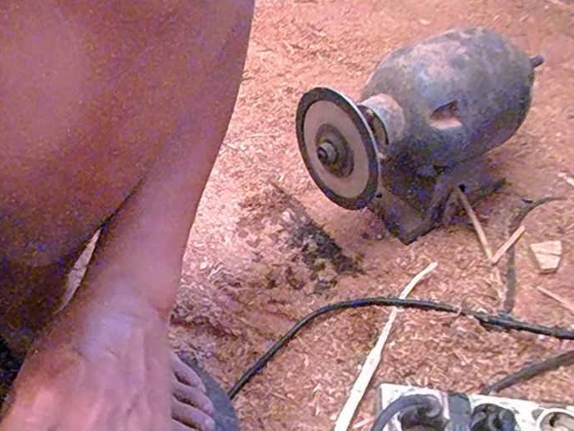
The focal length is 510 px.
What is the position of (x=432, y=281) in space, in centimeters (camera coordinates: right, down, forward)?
(15.4, 6.9, 54.7)

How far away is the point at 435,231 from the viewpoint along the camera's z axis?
2.040 feet

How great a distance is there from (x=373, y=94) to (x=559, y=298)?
0.298 meters

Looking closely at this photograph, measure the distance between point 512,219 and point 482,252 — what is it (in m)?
0.086

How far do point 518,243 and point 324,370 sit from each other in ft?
0.950

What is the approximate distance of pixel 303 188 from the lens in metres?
0.653

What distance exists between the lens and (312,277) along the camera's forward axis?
1.828ft

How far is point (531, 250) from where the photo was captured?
601mm

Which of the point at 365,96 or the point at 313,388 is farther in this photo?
the point at 365,96

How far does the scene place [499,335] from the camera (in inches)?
19.61

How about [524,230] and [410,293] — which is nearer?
[410,293]

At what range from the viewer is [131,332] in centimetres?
29.0

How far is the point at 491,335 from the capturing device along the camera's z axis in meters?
0.498

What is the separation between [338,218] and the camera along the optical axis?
63.1 centimetres

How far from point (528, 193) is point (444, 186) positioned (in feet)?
0.551

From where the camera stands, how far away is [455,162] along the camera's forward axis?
550 millimetres

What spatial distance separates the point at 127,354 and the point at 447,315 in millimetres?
337

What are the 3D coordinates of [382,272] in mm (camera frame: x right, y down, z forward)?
(104, 61, 562)

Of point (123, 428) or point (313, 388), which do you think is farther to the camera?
point (313, 388)

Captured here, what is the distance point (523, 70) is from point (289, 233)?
30.9 cm

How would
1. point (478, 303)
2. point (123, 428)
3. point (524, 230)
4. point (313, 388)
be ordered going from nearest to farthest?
1. point (123, 428)
2. point (313, 388)
3. point (478, 303)
4. point (524, 230)

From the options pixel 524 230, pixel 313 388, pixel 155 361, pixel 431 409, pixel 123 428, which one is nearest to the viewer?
pixel 123 428

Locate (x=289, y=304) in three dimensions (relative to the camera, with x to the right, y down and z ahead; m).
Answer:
(0.002, 0.092, 0.530)
